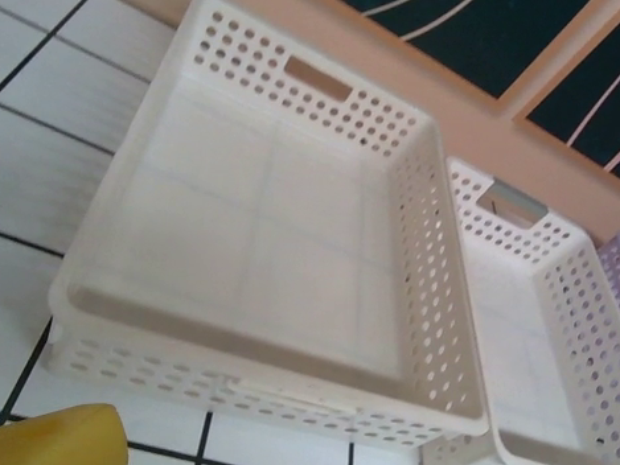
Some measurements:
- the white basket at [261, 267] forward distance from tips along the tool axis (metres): 0.278
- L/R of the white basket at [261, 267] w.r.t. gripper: left
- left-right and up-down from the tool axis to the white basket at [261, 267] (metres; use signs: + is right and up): [-0.089, -0.123]
